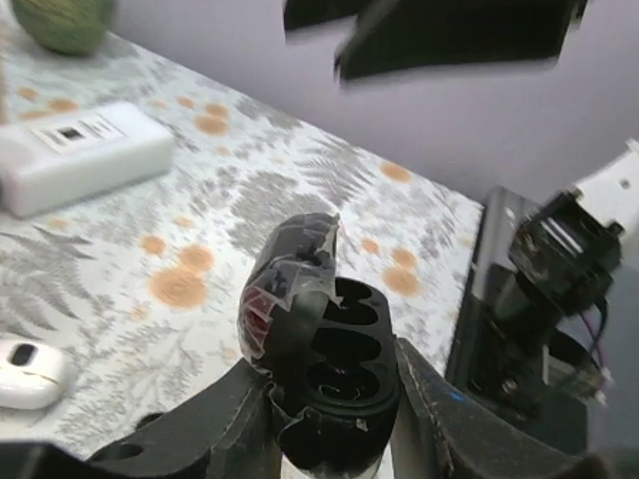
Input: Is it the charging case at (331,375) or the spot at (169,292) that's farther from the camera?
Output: the spot at (169,292)
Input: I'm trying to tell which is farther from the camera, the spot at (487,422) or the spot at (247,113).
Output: the spot at (247,113)
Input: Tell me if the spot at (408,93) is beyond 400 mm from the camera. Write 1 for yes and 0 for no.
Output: 1
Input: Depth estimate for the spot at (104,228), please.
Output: 497 mm
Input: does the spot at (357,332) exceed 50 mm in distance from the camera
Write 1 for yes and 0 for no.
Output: 1
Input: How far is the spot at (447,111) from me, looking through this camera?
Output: 748 mm
